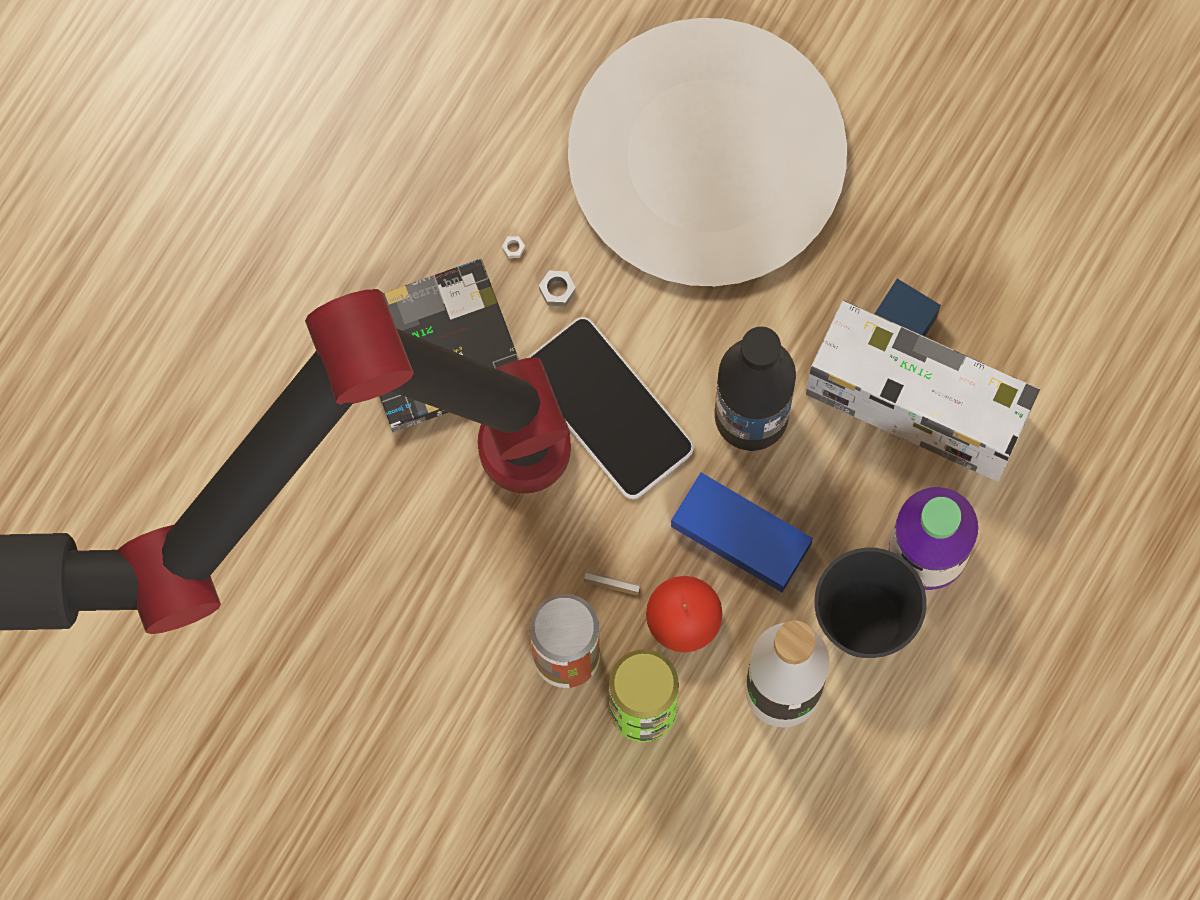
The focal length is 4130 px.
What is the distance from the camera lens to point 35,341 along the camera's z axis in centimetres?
333.5

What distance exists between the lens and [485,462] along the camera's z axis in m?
3.278

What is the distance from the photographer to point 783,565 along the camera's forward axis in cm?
326.4

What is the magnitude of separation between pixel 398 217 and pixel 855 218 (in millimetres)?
371

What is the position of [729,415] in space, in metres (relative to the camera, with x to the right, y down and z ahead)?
(0.101, -0.027, 3.224)

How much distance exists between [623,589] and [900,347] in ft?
0.962

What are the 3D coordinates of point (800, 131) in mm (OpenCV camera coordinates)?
(163, -259, 3360)

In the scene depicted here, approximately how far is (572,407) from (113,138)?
1.440 ft

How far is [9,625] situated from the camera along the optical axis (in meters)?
2.911

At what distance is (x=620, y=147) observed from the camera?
132.33 inches

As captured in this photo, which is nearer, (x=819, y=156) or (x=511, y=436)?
(x=511, y=436)

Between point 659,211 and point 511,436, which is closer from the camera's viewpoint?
point 511,436

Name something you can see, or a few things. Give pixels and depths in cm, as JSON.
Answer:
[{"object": "cup", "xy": [870, 602], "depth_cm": 328.2}, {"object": "plate", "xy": [707, 152], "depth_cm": 336.2}]

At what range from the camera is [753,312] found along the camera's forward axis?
3.337 metres

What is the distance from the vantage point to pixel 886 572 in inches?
127.91

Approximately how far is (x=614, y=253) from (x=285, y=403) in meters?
0.584

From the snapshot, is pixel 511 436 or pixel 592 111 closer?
pixel 511 436

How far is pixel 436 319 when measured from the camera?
3.312m
